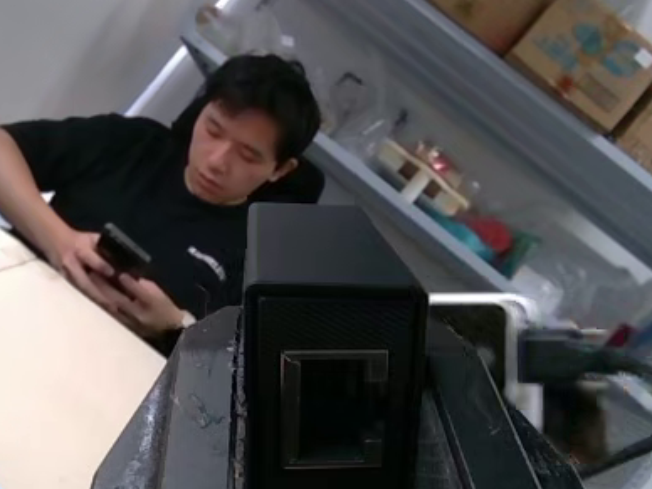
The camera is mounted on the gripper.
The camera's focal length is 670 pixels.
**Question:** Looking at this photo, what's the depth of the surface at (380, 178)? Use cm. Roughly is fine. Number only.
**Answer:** 159

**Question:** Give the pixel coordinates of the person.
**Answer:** (195, 192)

